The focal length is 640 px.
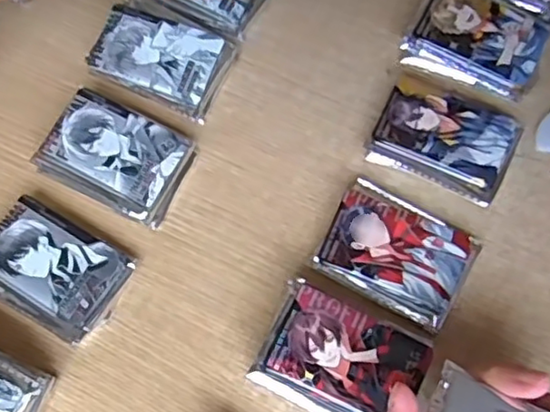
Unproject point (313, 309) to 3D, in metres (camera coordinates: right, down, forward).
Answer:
(0.022, 0.058, 0.353)

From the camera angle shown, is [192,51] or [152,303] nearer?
[152,303]

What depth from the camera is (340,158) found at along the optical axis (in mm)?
439

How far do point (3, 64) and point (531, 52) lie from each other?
1.225 ft

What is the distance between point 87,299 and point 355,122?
215 millimetres

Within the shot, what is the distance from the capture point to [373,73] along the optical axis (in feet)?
1.530

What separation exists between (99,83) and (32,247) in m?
0.134

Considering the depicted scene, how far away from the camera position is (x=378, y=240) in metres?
0.393

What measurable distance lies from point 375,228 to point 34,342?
0.728ft

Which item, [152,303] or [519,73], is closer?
[152,303]

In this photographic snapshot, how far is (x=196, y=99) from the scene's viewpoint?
439 millimetres

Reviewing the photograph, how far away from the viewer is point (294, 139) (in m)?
0.444

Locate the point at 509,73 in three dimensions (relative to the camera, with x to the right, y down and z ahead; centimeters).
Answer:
(15.8, -8.8, 44.1)

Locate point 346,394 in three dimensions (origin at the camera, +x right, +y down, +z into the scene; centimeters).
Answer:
(3.9, 10.3, 34.3)

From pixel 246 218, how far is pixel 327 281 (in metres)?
0.068

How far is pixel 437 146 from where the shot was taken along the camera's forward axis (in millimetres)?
422

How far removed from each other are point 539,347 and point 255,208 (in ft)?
0.646

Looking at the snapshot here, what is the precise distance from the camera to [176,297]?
399 mm

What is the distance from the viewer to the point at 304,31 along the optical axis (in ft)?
1.586

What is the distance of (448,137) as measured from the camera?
0.424 metres
